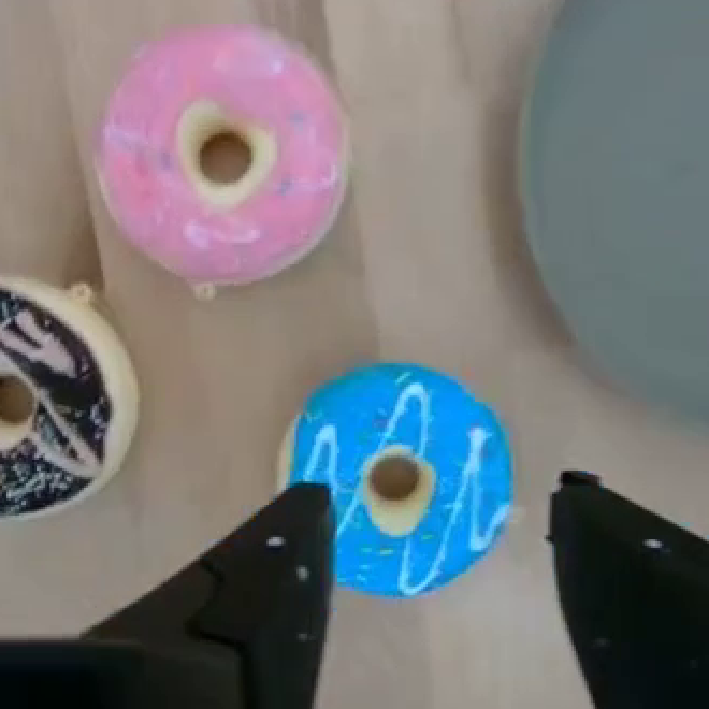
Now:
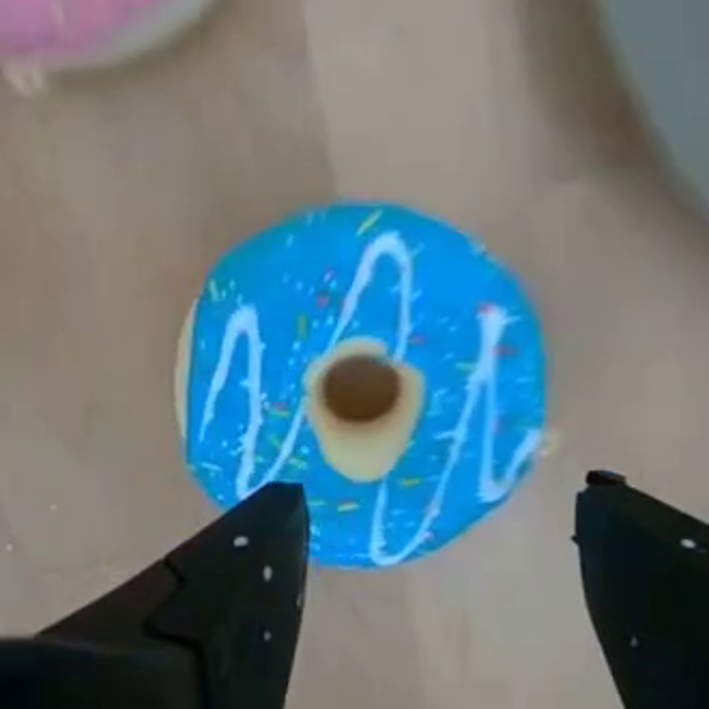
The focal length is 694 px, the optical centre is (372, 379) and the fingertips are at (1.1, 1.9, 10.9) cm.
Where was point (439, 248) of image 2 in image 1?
[444, 391]
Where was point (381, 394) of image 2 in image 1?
[408, 482]
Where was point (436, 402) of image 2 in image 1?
[442, 485]
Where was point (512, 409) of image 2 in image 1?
[490, 490]
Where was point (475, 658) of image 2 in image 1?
[470, 677]
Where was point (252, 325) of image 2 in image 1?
[332, 436]
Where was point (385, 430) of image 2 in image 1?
[411, 503]
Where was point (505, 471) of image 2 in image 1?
[486, 530]
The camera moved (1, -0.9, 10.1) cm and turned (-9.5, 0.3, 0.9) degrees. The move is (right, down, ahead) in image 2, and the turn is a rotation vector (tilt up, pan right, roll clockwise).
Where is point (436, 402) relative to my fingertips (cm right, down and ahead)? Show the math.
Match in image 1: (442, 485)
Lens distortion: small
Without the rotation = (442, 485) rotated by (9.5, -0.3, -0.9) degrees = (438, 368)
Parallax in y = 368 - 402 = -34 px
Pixels from centre = 368 - 379 = -11 px
Depth = (focal length · move down - pixels from centre · move ahead) / parallax = (694 · (-0.9) - (-11) · 10.1) / (-34) = (-624.6 - (-111.1)) / (-34) = -513.5 / (-34) = 15.1 cm
Right of the camera = (x - centre x) · depth / focal length = (436 - 372) · 15.1 / 694 = 1.4 cm
Down from the camera = (y - centre y) · depth / focal length = (402 - 379) · 15.1 / 694 = 0.5 cm
From the fingertips = (right, down, depth) - fingertips = (1.4, 0.5, 15.1) - (1.1, 1.9, 10.9) = (0.3, -1.4, 4.2) cm
Between the fingers? no
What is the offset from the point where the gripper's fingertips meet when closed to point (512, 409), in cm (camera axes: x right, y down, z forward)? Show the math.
Match in image 1: (490, 490)
Lens distortion: small
Without the rotation = (490, 490) rotated by (9.5, -0.3, -0.9) degrees = (486, 372)
Parallax in y = 372 - 409 = -37 px
Pixels from centre = 372 - 379 = -7 px
Depth = (focal length · move down - pixels from centre · move ahead) / parallax = (694 · (-0.9) - (-7) · 10.1) / (-37) = (-624.6 - (-70.7)) / (-37) = -553.9 / (-37) = 15.0 cm
Right of the camera = (x - centre x) · depth / focal length = (512 - 372) · 15.0 / 694 = 3.0 cm
Down from the camera = (y - centre y) · depth / focal length = (409 - 379) · 15.0 / 694 = 0.6 cm
From the fingertips = (right, down, depth) - fingertips = (3.0, 0.6, 15.0) - (1.1, 1.9, 10.9) = (1.9, -1.3, 4.1) cm
Between the fingers? no
